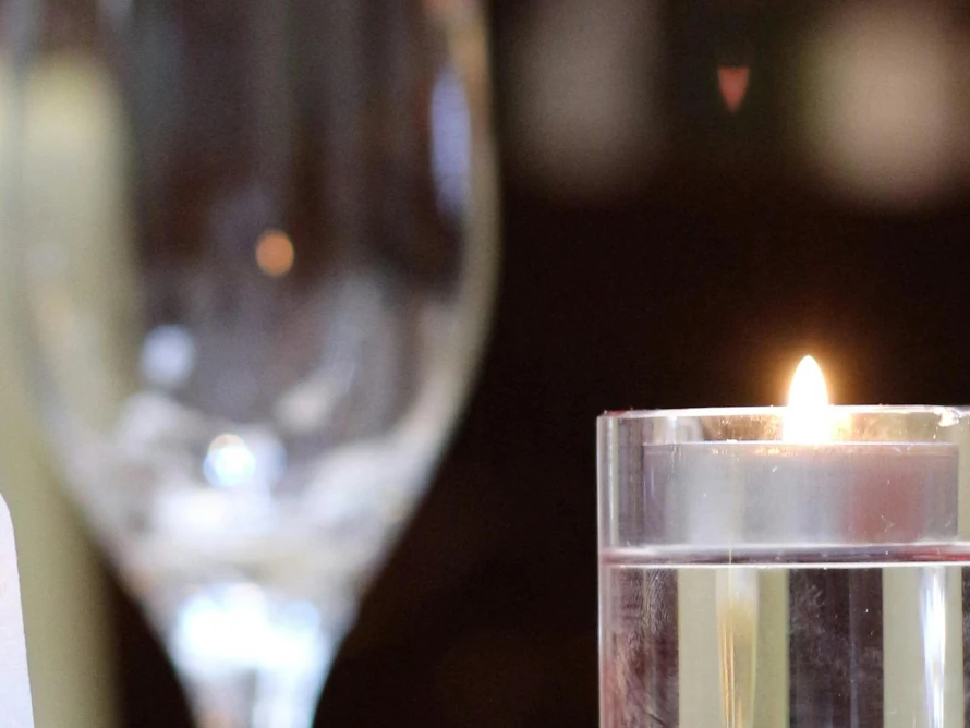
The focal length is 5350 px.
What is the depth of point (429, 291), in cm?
93.0
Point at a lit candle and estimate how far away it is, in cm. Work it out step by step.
Position in the image: (802, 485)
Edge pixels: (646, 490), (959, 476)
Span in pixels = √((959 - 646)² + (490 - 476)²) = 313 px
Physical span ≈ 3.6 cm
Distance from the camera = focal length · physical span / span in pixels = 5350 · 3.6 / 313 = 61.5 cm
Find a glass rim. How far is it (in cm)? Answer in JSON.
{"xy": [839, 412], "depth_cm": 61.9}
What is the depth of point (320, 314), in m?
0.924
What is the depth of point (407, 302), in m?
0.927
